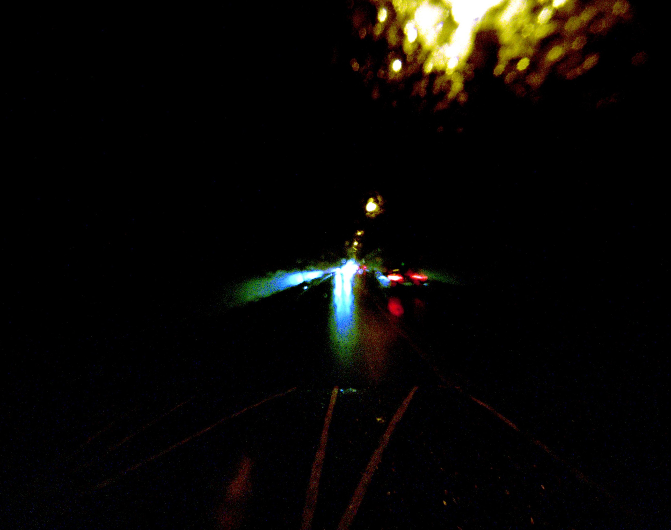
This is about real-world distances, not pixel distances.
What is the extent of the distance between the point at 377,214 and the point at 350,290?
17.0ft

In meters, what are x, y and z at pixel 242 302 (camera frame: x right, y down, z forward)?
(-3.40, 1.26, 8.49)

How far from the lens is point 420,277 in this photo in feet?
28.7

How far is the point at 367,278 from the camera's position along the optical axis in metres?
26.4

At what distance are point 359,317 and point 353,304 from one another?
2.61m

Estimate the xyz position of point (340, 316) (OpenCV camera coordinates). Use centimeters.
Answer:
(12, 161, 784)

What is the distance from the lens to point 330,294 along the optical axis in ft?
43.7

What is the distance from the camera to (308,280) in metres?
23.5

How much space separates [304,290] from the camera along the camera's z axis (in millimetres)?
14725

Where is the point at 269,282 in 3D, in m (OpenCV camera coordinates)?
(-3.52, 0.80, 12.25)

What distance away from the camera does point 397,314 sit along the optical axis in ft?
24.9

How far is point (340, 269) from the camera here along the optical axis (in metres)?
41.5

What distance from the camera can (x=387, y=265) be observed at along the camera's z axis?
123 feet

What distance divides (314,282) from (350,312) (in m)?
13.5

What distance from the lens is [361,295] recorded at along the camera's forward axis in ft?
41.2

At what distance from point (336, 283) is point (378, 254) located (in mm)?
29378

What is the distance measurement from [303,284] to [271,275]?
23.9ft
